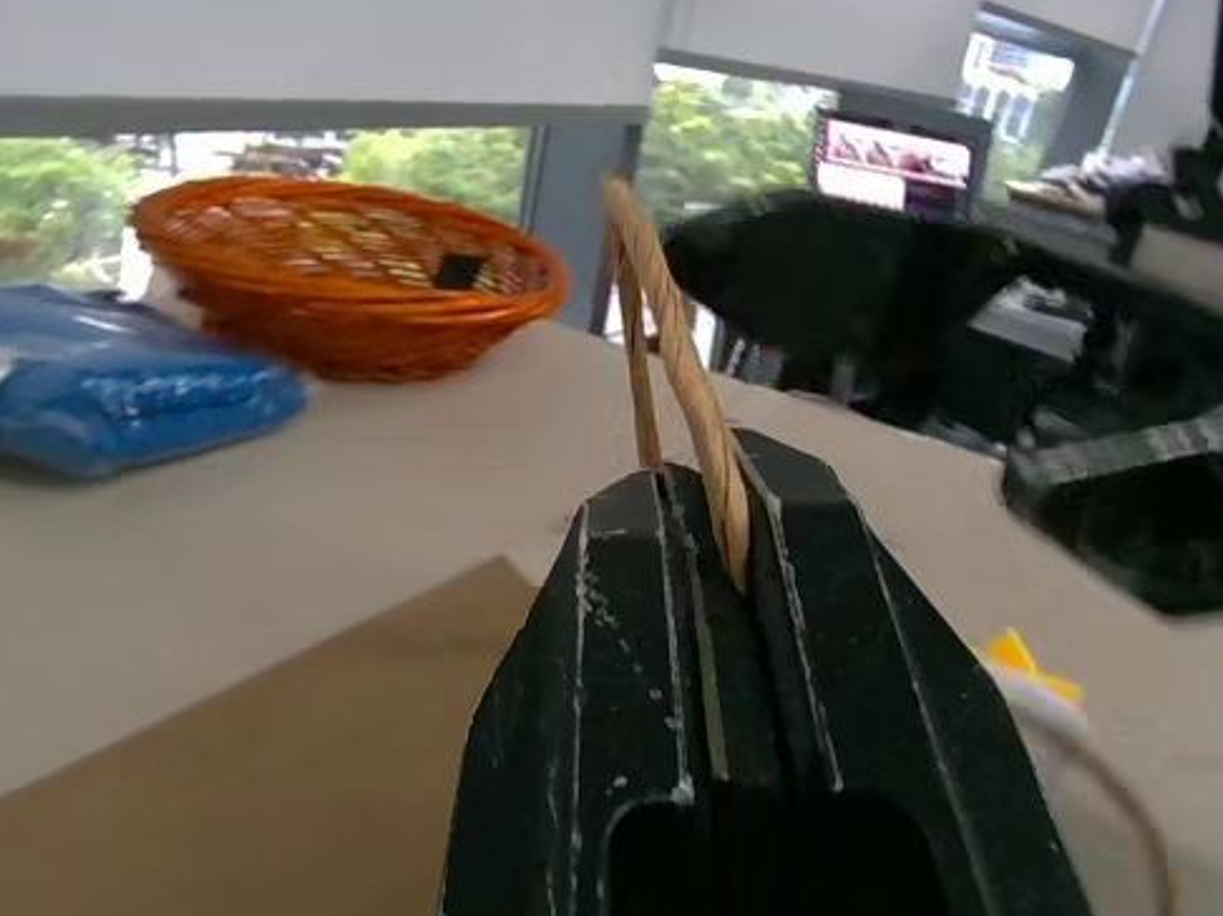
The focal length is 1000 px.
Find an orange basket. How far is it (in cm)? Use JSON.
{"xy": [305, 300], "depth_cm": 53.3}
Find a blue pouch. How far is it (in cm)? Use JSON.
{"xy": [114, 388], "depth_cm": 43.2}
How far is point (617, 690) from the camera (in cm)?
6.1
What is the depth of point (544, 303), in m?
0.62
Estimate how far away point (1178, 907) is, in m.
0.33
